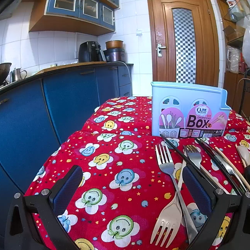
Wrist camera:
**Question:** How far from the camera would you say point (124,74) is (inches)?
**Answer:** 51.5 in.

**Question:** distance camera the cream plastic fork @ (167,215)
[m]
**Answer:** 0.094 m.

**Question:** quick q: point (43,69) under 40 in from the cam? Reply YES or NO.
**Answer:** YES.

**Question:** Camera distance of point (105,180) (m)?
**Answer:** 0.153 m.

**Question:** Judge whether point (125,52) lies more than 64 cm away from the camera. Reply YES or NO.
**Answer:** YES.

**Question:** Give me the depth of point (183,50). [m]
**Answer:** 1.097 m.

